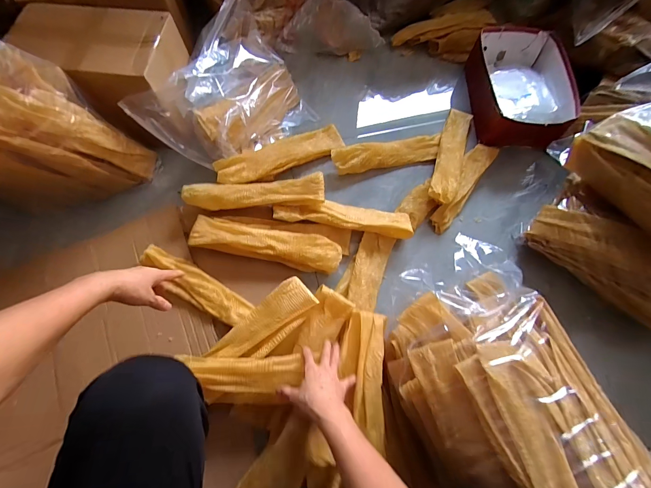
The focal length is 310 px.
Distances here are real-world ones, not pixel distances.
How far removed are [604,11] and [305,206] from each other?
91.0 centimetres

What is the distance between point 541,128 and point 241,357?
896 millimetres

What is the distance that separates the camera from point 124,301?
409 millimetres

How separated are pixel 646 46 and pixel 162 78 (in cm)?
116.5

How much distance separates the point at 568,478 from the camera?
0.393m

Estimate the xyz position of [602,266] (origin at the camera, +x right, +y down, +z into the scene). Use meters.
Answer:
(0.563, 0.046, 0.636)

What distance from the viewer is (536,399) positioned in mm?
433

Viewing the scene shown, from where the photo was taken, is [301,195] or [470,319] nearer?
[470,319]

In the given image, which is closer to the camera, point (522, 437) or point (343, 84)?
point (522, 437)

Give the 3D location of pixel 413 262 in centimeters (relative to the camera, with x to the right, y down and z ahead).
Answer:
(21.1, 4.5, 74.8)

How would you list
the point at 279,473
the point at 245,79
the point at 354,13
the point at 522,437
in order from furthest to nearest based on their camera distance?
1. the point at 354,13
2. the point at 245,79
3. the point at 279,473
4. the point at 522,437

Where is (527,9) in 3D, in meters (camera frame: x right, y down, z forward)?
(0.611, -0.709, 0.949)

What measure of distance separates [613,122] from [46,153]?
1.114 m

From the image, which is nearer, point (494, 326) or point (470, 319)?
point (494, 326)

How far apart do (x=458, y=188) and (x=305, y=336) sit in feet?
1.718

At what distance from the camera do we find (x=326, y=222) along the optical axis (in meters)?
0.739

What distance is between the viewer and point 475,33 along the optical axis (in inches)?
36.24

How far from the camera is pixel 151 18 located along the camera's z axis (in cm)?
69.8

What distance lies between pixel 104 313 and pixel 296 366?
44.7 cm

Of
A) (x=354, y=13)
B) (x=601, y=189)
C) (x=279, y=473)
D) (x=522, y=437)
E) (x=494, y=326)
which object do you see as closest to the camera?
(x=522, y=437)

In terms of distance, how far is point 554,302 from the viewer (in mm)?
749

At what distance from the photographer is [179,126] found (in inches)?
29.19

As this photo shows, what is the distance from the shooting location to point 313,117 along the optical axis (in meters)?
0.895
